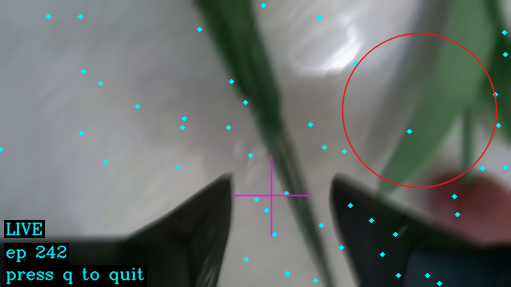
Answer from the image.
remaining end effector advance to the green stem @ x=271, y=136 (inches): 0.5
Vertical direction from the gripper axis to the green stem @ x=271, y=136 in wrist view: up
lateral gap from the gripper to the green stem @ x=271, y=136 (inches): 0.2 to the left
